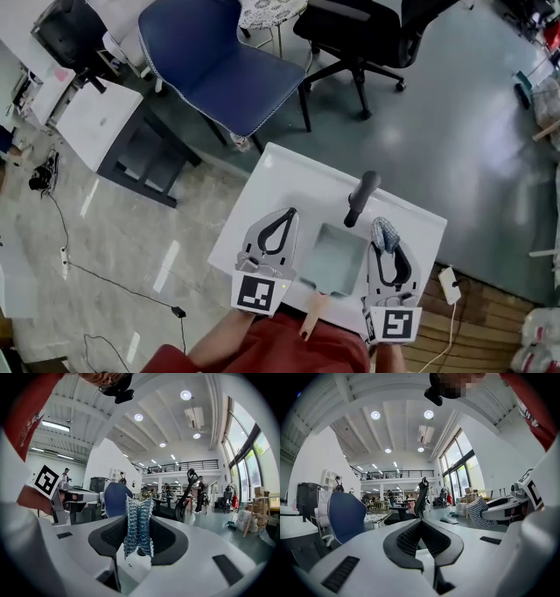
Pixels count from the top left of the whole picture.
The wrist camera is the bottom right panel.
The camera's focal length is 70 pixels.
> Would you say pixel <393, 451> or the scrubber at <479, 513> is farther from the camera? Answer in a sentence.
The farther one is pixel <393, 451>.
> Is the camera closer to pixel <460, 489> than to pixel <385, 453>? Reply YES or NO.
YES
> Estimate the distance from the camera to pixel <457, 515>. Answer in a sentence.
It's about 2.21 meters away.
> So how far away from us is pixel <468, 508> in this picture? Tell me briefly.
Around 0.15 meters.
